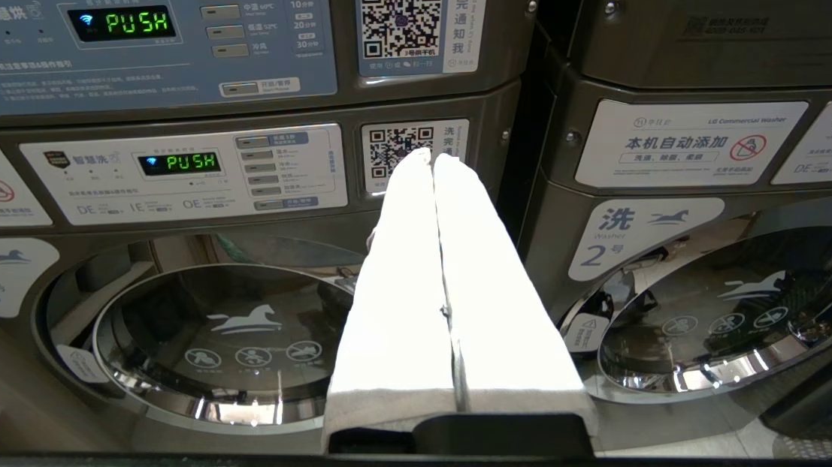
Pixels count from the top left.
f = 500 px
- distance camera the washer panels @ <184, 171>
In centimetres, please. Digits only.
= 46.6
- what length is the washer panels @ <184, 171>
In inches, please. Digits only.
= 11.3
